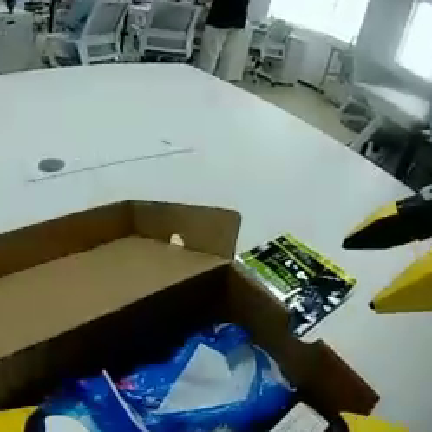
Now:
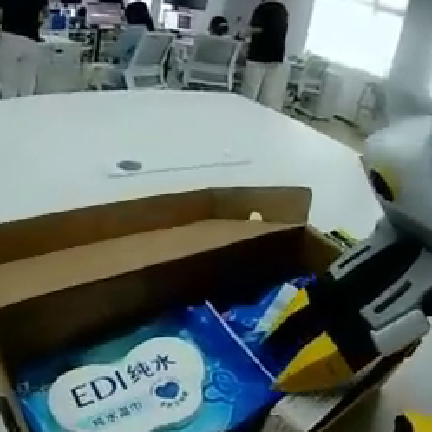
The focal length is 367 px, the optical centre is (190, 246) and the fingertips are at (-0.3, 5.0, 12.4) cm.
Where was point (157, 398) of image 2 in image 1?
out of view
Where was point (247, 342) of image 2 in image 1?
[149, 425]
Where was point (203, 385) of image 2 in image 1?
out of view
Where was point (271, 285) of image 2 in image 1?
[191, 333]
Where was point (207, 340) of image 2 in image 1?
[105, 420]
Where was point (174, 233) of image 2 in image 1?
[85, 259]
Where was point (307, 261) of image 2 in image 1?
[233, 302]
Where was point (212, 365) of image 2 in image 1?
out of view
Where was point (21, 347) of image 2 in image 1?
out of view
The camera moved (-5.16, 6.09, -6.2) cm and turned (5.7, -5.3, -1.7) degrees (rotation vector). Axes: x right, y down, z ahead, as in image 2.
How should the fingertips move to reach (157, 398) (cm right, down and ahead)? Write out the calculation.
Match in image 1: out of view, so can't triangulate
Depth ~ 21.8 cm
Right of the camera ~ -2.1 cm
Down from the camera ~ 9.6 cm
Offset = (right, down, depth) - fingertips = (-2.1, 9.6, 21.8) - (-0.3, 5.0, 12.4) = (-1.8, 4.6, 9.4) cm
If I closed now, would that point be between the fingertips? no
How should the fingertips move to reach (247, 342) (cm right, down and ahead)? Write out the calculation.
Match in image 1: (149, 425)
Lens distortion: too large to triangulate
Depth ~ 26.1 cm
Right of the camera ~ 4.2 cm
Down from the camera ~ 7.0 cm
Offset = (right, down, depth) - fingertips = (4.2, 7.0, 26.1) - (-0.3, 5.0, 12.4) = (4.5, 2.0, 13.7) cm
If I closed now, would that point be between the fingertips? no
